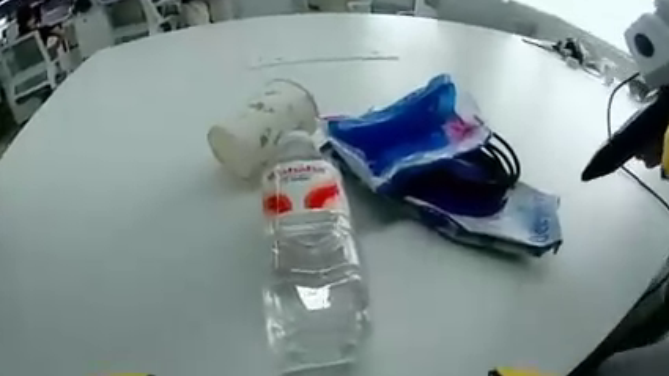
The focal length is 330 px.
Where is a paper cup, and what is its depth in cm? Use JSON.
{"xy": [243, 140], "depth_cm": 24.9}
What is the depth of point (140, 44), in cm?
75.0
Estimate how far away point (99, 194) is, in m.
0.265
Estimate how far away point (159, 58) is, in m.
0.593
